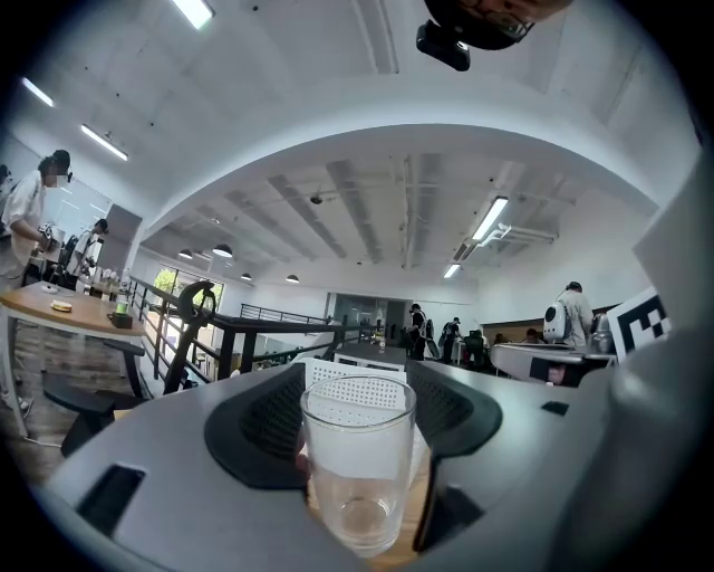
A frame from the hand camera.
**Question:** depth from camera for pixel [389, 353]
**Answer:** Roughly 2.11 metres.

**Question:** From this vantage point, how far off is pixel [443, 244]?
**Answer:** It's about 4.55 metres away.

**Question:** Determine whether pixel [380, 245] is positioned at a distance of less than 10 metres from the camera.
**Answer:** yep

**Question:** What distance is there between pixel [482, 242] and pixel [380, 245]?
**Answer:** It's about 3.22 metres.

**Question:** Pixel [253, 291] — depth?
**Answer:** The camera is 7.31 metres from pixel [253, 291].

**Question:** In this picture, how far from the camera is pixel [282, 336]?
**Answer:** Around 7.15 metres.

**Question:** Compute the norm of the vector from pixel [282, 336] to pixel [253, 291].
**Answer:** It's about 2.57 metres.

